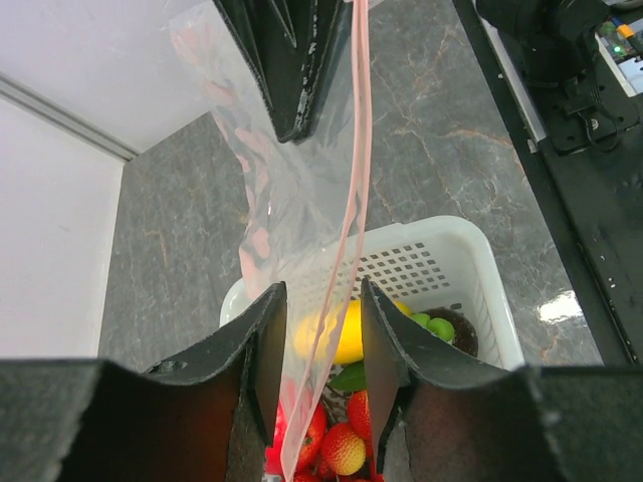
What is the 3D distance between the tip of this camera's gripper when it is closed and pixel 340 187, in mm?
42

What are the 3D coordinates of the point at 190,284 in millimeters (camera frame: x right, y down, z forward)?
(-209, 65, 600)

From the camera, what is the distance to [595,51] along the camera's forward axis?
375 mm

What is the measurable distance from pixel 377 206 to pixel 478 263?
0.664 feet

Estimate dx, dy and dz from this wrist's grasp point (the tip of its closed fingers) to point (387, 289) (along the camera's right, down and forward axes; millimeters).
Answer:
(61, 28, 239)

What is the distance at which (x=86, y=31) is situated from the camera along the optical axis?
0.62m

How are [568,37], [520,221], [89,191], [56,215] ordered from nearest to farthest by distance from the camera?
[568,37] → [520,221] → [56,215] → [89,191]

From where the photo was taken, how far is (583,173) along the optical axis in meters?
0.36

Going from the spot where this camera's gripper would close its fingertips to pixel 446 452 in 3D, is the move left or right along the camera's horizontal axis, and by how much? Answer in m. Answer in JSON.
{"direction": "right", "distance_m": 0.018}

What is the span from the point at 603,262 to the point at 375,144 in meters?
0.28

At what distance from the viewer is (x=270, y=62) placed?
0.16 metres

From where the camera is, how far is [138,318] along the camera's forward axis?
0.64 metres

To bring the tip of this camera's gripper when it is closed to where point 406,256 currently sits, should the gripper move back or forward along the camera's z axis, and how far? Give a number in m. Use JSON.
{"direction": "forward", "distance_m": 0.191}

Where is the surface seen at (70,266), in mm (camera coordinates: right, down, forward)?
(-454, 43, 690)

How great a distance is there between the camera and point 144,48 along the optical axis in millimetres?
659

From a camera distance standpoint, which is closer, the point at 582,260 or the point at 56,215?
the point at 582,260

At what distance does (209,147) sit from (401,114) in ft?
1.19

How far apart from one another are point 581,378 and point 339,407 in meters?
0.35

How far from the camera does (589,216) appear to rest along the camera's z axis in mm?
349

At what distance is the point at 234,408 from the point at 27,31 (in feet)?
2.61

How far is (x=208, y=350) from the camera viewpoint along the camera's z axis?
0.276ft

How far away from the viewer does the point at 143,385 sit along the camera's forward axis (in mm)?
40

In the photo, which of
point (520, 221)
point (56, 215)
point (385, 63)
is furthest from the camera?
point (56, 215)

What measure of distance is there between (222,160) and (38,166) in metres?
0.34

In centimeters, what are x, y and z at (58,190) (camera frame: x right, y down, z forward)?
(-49.3, -9.6, 71.5)

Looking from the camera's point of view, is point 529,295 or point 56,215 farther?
point 56,215
